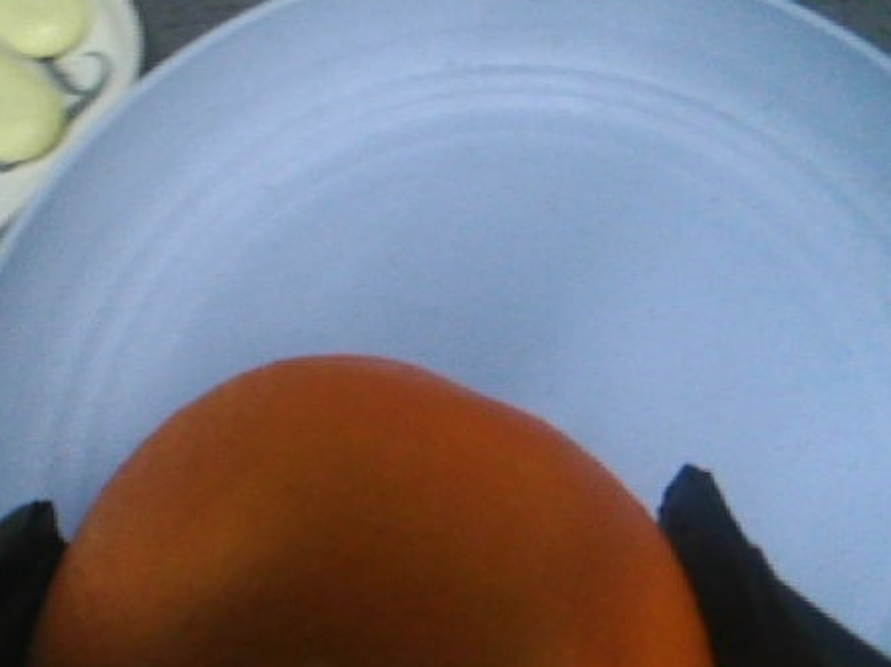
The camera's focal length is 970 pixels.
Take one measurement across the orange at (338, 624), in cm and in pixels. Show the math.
True size ≈ 6.3 cm
Edge pixels: (40, 624), (701, 624)
Size in the image = 701 - 40 = 661 px
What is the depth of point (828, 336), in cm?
20.8
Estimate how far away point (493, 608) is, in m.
0.081
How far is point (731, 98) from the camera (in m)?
0.219
